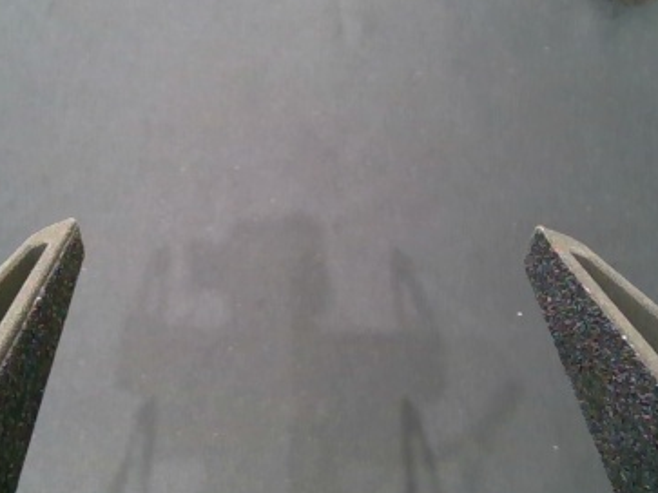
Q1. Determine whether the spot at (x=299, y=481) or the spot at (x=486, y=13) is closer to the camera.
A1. the spot at (x=299, y=481)

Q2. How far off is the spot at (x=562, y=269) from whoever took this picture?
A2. 11.6 centimeters

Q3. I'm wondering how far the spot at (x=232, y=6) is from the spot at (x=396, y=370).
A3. 21.1 centimeters

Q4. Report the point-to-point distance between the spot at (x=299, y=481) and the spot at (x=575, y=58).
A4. 25.3 centimeters

